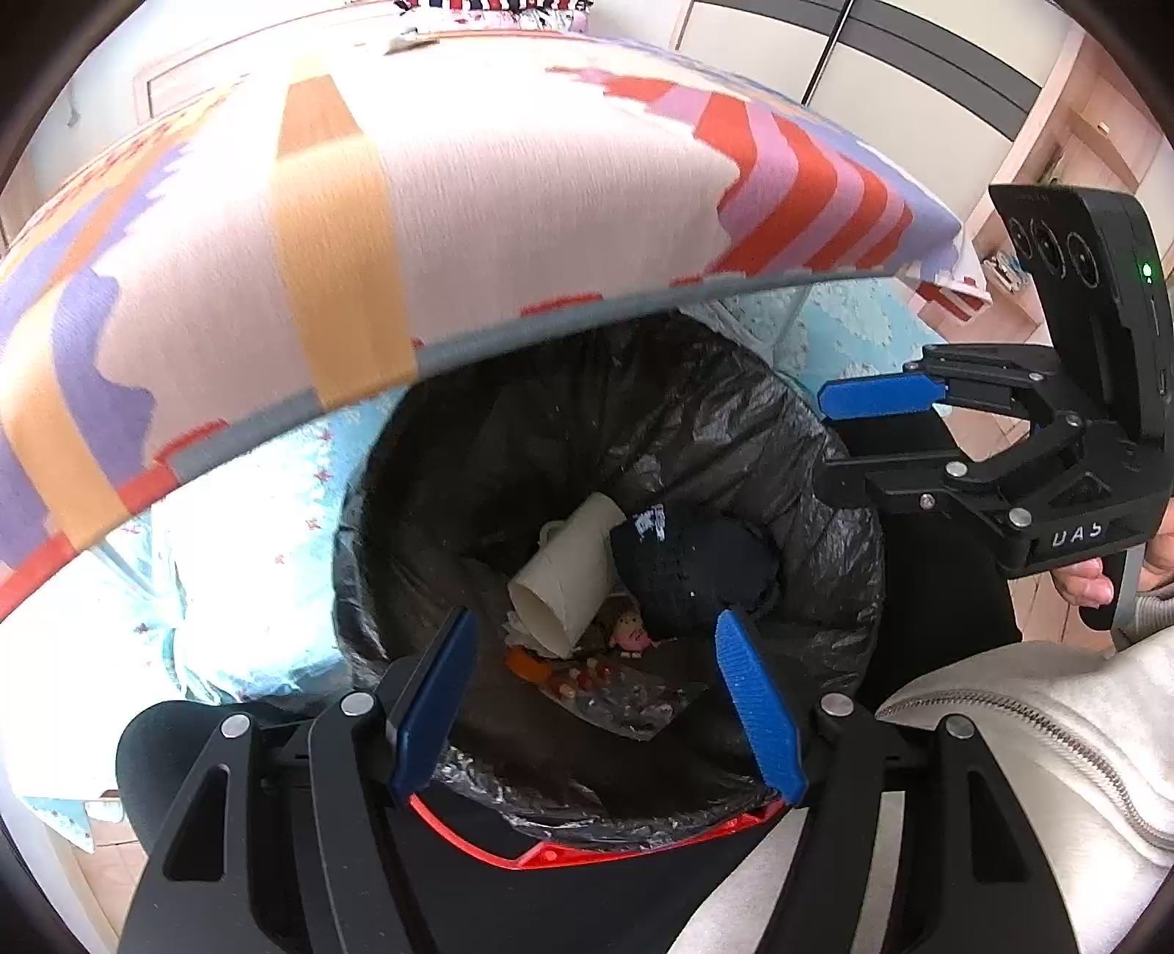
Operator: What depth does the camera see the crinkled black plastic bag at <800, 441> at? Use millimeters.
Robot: Looks like 226 millimeters.
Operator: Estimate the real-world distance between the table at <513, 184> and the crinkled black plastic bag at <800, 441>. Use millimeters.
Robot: 196 millimeters or so.
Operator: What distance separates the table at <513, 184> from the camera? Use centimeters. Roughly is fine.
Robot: The camera is 8 centimeters from the table at <513, 184>.
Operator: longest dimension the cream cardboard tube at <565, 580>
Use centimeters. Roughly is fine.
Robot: I'd say 10 centimeters.
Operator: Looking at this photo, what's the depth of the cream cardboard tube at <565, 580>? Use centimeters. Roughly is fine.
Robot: I'd say 26 centimeters.
